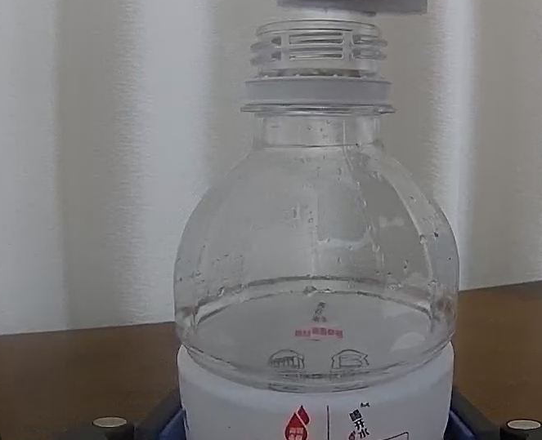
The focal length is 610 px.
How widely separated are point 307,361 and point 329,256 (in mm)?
18

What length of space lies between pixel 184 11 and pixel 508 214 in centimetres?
37.4

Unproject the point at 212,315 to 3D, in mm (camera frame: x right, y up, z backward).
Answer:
(-10, -16, -105)

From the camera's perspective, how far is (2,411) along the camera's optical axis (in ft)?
1.05

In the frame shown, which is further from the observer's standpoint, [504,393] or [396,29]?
[396,29]

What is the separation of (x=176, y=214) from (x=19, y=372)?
0.19 metres

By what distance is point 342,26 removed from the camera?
10.5cm

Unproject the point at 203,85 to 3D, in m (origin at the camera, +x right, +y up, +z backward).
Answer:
(-0.057, 0.112, -0.498)

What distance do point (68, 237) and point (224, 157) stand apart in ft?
0.48

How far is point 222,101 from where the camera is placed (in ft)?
1.68

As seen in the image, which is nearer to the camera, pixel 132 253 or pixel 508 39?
pixel 132 253

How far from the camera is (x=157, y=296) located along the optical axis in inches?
19.75

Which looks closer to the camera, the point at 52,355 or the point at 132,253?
the point at 52,355

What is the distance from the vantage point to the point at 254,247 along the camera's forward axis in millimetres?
103

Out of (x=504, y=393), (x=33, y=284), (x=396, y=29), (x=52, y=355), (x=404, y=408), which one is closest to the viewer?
(x=404, y=408)

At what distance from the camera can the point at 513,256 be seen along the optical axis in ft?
1.98

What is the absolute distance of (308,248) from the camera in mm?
101

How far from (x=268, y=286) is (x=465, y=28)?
52.2cm

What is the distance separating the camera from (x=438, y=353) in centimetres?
10.6

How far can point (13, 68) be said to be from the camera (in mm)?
440

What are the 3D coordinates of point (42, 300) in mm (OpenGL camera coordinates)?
(-190, -65, -481)

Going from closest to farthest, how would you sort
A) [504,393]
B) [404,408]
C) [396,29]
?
1. [404,408]
2. [504,393]
3. [396,29]

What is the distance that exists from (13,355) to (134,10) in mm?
274
